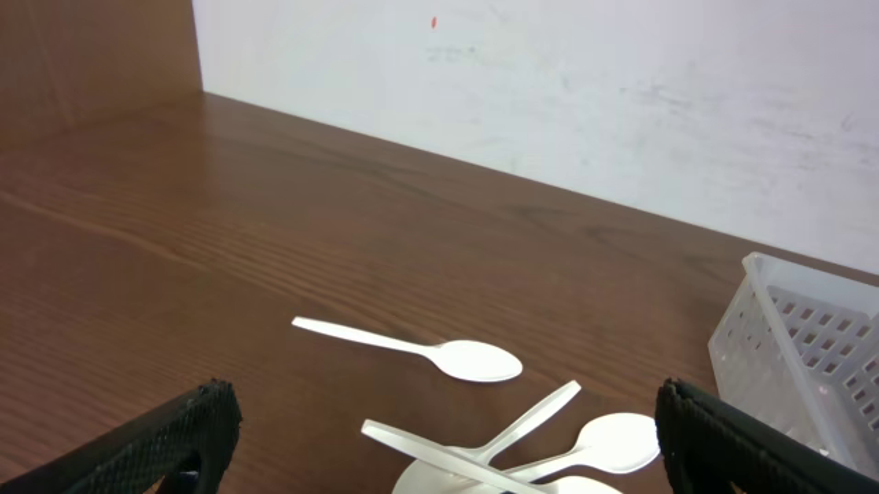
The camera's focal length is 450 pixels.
| closest to claw, the white basket near [822, 351] or the spoon near [477, 362] | the spoon |
